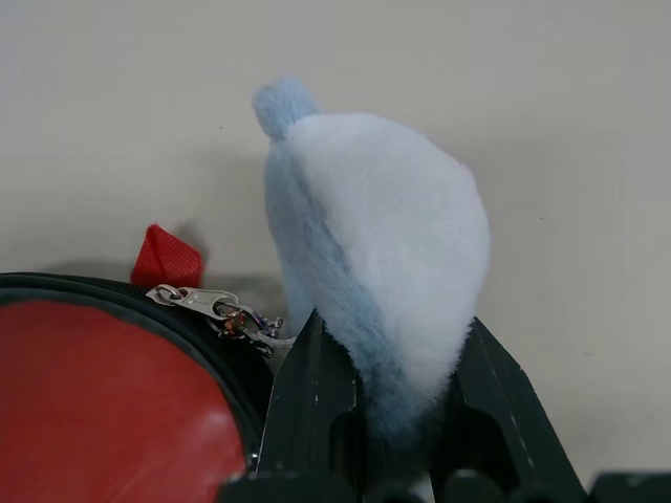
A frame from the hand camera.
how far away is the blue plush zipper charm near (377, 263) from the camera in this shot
64 mm from the camera.
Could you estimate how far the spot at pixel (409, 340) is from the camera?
Around 62 mm.
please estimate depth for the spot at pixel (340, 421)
I'd say 57 mm.
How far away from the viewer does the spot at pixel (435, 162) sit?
Maybe 67 mm.
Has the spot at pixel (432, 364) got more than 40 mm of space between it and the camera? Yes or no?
Yes.
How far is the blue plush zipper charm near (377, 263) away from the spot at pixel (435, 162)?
Best guess: 19 mm.
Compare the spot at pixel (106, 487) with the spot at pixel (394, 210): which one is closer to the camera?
Pretty sure it's the spot at pixel (394, 210).
